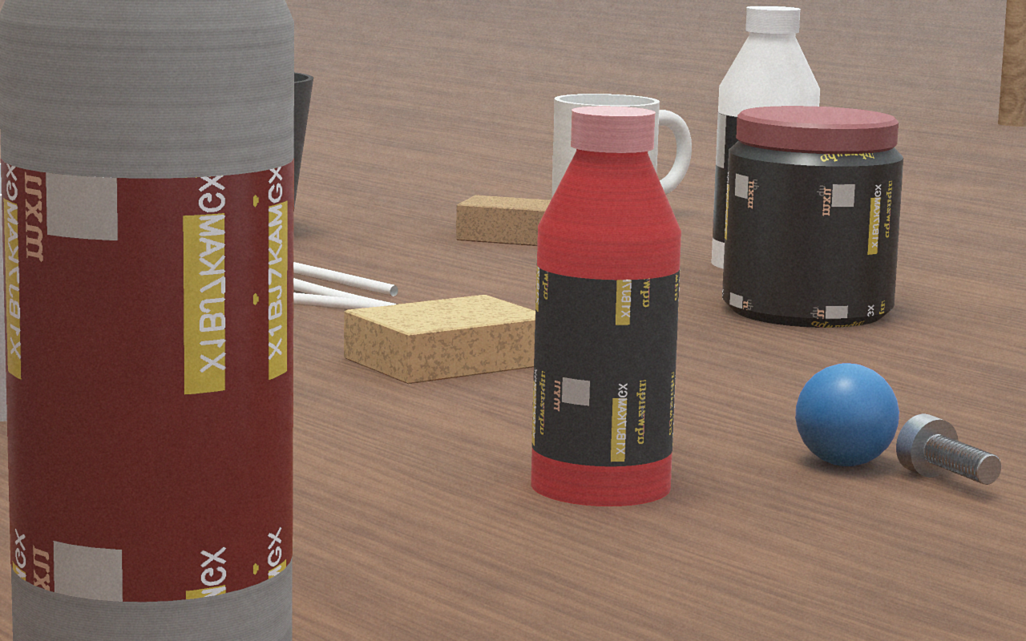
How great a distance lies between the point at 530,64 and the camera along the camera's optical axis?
7.883 feet

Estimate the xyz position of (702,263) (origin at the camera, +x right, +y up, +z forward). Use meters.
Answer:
(0.109, 0.033, 1.268)

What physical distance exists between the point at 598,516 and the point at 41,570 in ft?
0.85

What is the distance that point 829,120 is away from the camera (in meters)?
1.09

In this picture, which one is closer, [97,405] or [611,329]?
[97,405]

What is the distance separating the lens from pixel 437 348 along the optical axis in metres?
0.97

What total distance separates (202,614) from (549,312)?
0.25m

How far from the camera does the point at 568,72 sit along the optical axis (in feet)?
7.64

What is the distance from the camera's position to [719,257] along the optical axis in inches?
49.38

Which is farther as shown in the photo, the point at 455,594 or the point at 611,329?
the point at 611,329

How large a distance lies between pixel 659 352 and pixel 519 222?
0.53m

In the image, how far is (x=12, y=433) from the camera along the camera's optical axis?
57.6 cm

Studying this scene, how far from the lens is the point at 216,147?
0.55m

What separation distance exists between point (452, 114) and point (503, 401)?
1.02 metres

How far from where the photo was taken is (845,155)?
1084mm

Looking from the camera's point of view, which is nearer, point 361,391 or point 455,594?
point 455,594

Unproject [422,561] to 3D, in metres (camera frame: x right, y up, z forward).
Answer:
(-0.030, -0.080, 0.728)
